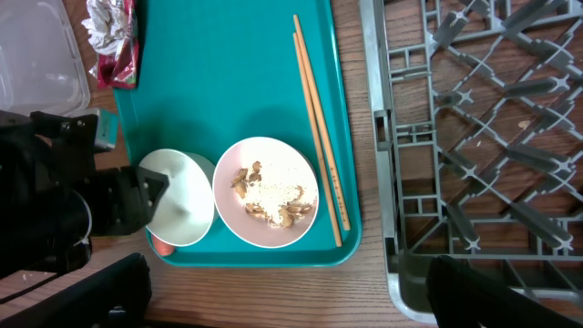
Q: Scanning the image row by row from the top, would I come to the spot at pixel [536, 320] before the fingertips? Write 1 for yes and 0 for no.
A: 0
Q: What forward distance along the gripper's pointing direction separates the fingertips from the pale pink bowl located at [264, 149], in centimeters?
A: 23.8 cm
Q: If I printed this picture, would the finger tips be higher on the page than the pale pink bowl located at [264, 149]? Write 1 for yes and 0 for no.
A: 0
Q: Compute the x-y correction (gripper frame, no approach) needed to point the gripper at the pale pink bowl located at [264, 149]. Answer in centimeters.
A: left: 2.9 cm, down: 5.5 cm
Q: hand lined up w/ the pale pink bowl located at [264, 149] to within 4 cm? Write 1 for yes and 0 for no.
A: 0
